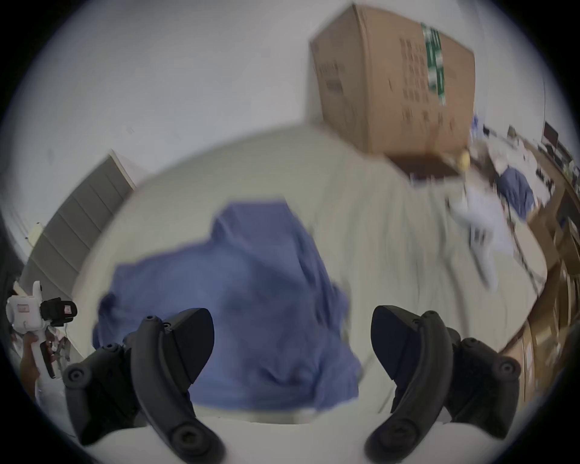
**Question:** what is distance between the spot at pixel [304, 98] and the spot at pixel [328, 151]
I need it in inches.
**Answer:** 21.8in.

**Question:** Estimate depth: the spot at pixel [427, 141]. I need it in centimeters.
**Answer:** 42.6cm.

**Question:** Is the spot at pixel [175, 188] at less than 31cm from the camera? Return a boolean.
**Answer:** False

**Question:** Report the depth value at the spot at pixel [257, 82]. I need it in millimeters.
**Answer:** 706mm.

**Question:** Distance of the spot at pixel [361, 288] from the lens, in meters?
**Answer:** 0.242m.

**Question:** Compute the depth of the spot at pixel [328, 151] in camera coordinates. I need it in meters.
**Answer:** 0.556m.

